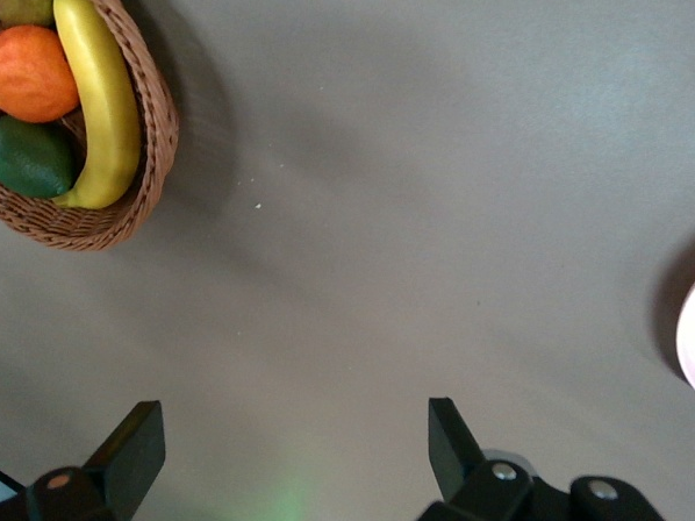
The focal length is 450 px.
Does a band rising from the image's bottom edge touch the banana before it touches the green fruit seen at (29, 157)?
No
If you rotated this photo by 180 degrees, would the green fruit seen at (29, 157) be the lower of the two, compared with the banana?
No
